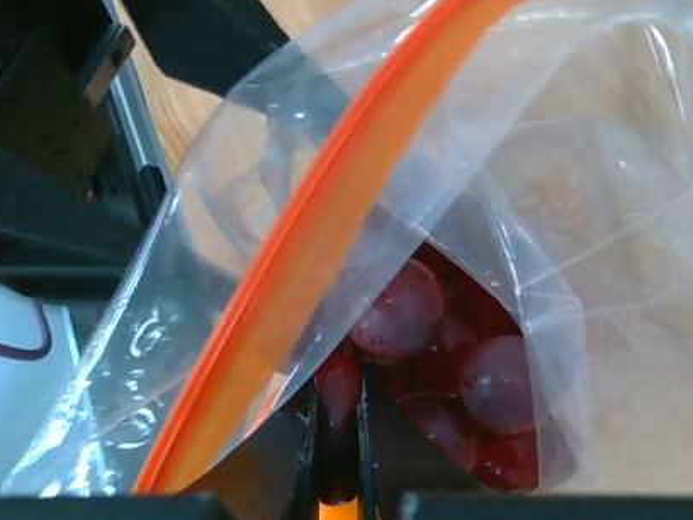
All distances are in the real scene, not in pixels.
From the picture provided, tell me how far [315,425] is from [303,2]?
29.1cm

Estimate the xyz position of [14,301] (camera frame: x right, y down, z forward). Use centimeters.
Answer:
(-26.8, 3.4, 52.7)

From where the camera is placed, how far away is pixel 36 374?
0.49 meters

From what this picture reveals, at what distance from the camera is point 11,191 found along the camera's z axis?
14.2 centimetres

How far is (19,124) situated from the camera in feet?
0.58

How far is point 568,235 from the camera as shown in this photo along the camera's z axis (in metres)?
0.21

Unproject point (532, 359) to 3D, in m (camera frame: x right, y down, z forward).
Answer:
(0.038, 0.020, 0.134)

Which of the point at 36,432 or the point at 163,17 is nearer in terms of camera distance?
the point at 163,17

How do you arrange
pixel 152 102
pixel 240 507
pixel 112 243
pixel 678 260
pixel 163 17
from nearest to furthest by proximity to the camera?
pixel 240 507 < pixel 112 243 < pixel 163 17 < pixel 678 260 < pixel 152 102

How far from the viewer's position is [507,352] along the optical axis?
0.438ft

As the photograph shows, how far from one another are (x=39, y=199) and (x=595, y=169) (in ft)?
0.57

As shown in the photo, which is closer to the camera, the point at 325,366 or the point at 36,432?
the point at 325,366

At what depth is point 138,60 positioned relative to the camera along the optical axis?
1.467 ft

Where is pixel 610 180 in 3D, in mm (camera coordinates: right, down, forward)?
(90, -27, 225)

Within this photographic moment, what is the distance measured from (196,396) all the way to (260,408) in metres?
0.01

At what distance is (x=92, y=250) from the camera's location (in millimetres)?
153

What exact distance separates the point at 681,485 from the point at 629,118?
121 mm

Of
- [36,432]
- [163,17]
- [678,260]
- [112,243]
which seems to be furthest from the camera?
[36,432]

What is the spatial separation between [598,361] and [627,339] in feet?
0.04

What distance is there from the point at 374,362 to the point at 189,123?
30.4 centimetres

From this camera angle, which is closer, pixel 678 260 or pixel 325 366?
pixel 325 366

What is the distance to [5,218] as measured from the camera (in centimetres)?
14.0

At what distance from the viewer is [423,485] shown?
0.08 m
